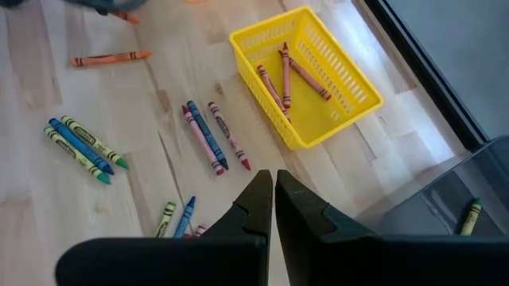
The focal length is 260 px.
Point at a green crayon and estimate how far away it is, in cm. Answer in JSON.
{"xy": [85, 135], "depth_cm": 27.3}
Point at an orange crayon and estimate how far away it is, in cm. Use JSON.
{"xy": [108, 59], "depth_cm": 31.2}
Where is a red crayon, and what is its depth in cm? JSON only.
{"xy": [294, 64], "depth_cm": 33.6}
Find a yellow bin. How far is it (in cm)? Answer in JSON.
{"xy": [320, 116], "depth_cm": 32.2}
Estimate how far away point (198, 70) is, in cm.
32.6
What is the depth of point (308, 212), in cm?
7.0
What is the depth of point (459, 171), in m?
0.32
